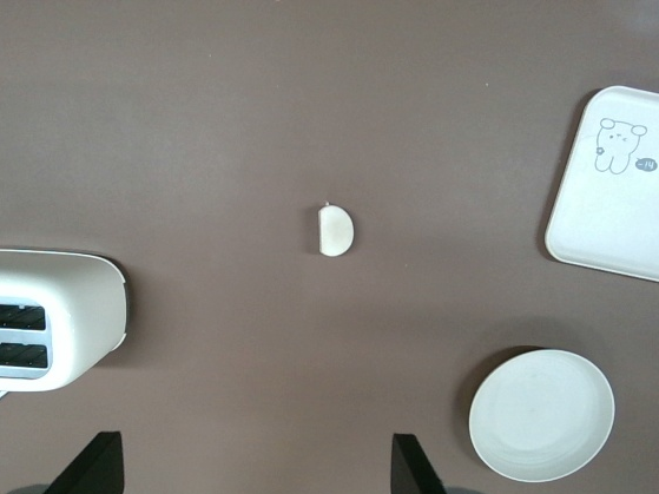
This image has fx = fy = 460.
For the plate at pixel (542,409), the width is 19.6 centimetres.
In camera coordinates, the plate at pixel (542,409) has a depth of 64.2 centimetres.
